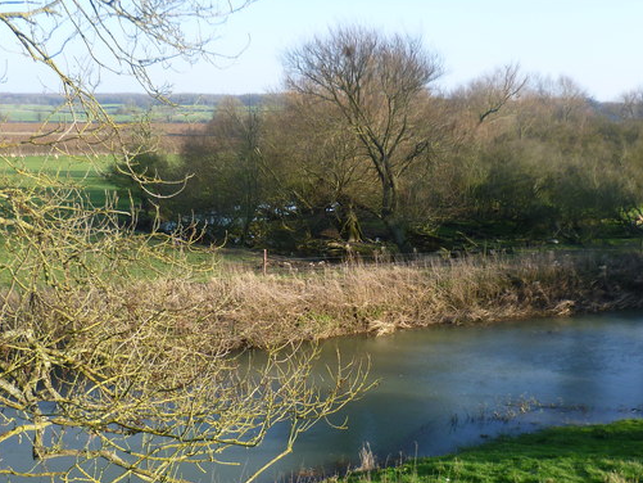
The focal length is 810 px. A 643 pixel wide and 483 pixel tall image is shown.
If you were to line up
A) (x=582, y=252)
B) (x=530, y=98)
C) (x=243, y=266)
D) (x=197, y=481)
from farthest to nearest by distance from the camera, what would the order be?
(x=530, y=98)
(x=582, y=252)
(x=243, y=266)
(x=197, y=481)

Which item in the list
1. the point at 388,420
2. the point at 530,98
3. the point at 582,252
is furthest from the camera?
the point at 530,98

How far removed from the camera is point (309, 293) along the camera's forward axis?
2323 cm

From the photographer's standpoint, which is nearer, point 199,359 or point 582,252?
point 199,359

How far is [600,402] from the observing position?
18.0 m

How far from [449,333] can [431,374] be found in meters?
4.65

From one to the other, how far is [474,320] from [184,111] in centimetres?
1978

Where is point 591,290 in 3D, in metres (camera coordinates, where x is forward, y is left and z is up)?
(28.11, -9.35, -1.72)

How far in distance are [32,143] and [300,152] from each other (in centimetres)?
2484

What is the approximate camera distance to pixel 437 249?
104ft

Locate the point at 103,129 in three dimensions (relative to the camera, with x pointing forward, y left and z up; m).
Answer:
(6.58, 1.77, 0.91)

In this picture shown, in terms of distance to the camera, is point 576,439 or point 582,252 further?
point 582,252

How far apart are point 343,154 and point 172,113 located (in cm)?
2335

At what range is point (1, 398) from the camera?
6.19m

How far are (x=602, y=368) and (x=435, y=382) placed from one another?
15.4ft

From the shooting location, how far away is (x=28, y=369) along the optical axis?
7202 millimetres

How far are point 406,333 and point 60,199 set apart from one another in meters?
18.3

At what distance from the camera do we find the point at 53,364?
21.4ft

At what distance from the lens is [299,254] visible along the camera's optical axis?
1214 inches

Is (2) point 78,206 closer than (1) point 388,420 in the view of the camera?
Yes

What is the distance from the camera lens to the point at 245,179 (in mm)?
31468

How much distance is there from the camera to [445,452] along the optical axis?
47.9 ft

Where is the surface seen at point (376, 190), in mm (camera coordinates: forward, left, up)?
(31680, -2153, 1974)
